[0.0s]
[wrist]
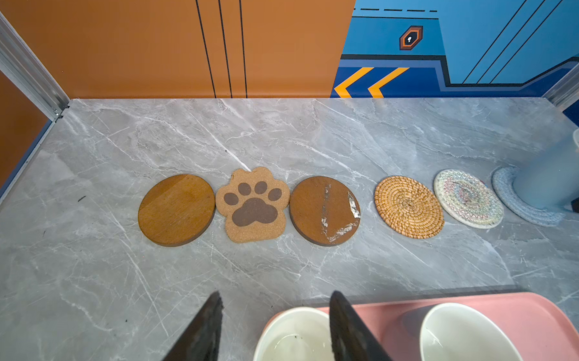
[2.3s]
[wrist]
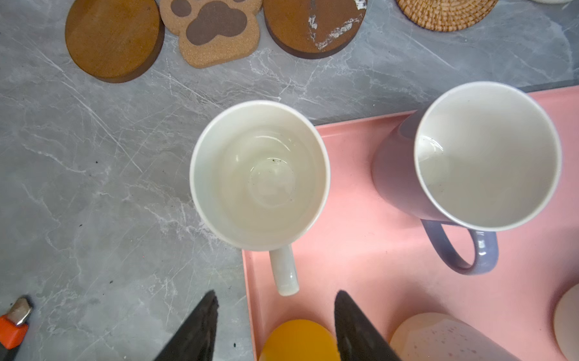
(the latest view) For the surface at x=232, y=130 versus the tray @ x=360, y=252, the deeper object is the tray @ x=360, y=252.
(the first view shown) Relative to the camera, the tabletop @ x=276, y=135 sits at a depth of 42.7 cm.
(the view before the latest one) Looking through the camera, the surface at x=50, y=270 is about 26.2 cm away.
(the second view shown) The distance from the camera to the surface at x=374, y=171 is 21.7 cm.
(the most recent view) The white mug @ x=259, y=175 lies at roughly 22.0 cm from the camera.
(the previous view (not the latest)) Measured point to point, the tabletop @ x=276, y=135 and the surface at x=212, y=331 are 37.5 cm apart.
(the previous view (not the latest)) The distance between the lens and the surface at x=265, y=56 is 44.4 cm.
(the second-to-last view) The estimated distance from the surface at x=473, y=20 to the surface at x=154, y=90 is 66.9 cm.
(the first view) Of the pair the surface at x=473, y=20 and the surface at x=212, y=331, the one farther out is the surface at x=473, y=20.
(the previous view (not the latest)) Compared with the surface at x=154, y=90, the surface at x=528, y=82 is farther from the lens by 11.4 cm.
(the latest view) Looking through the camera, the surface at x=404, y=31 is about 24.1 cm away.
